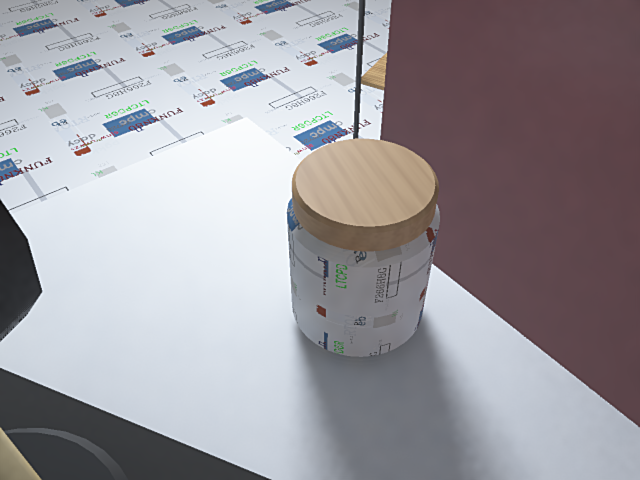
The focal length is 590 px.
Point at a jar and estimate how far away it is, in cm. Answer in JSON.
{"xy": [361, 244], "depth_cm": 25.2}
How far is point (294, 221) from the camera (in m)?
0.275
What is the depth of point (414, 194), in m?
0.262
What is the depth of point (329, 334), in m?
0.298
